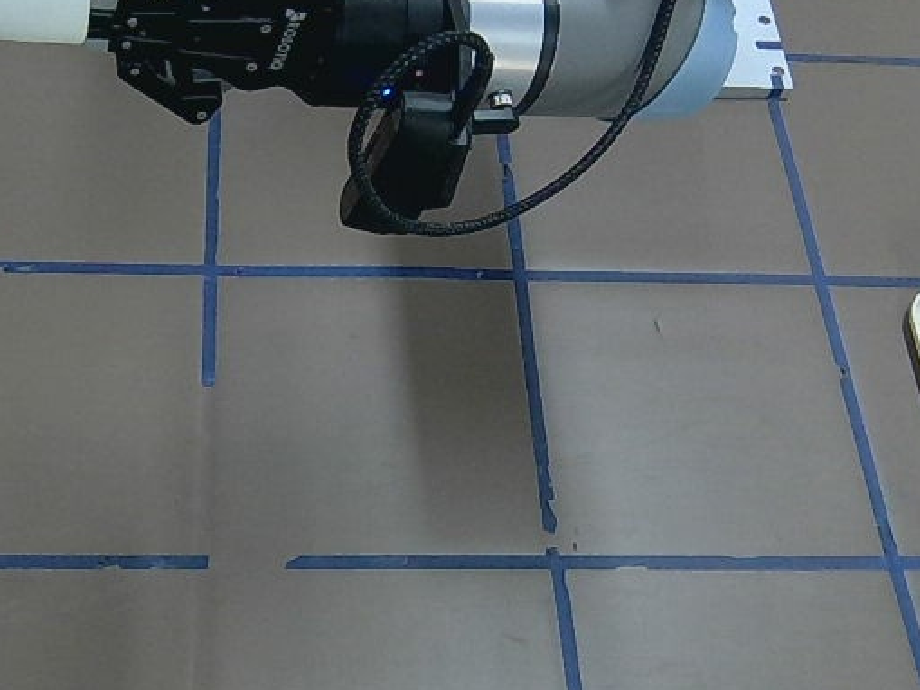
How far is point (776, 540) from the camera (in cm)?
87.5
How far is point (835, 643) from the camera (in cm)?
84.1
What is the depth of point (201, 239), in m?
0.98
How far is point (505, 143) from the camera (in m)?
1.04
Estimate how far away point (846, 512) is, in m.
0.90
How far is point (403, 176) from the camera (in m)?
0.54
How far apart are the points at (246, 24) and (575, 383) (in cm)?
48.4
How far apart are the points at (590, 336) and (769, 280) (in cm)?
16.1
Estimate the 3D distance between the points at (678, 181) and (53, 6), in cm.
68.4
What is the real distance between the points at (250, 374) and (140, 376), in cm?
8.0
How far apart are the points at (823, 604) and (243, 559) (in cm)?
39.7
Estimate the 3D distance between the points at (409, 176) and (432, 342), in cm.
41.5
